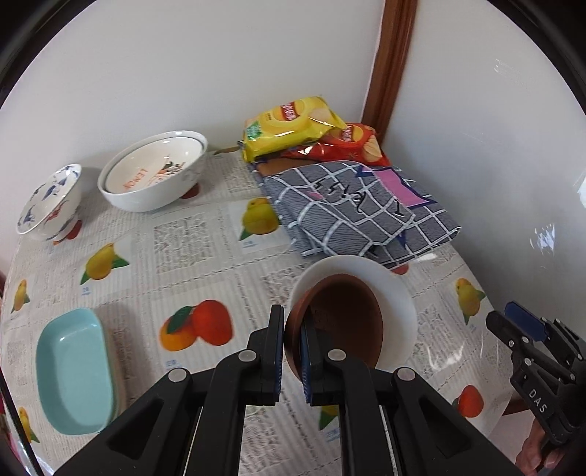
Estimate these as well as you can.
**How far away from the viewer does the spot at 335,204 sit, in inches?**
11.6 in

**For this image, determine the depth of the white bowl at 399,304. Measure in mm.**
198 mm

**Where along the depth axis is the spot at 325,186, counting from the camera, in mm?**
308 mm

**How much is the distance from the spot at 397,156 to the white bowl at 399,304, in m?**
0.477 m

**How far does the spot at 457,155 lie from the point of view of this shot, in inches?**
13.7 in

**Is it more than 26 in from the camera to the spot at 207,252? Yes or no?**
no

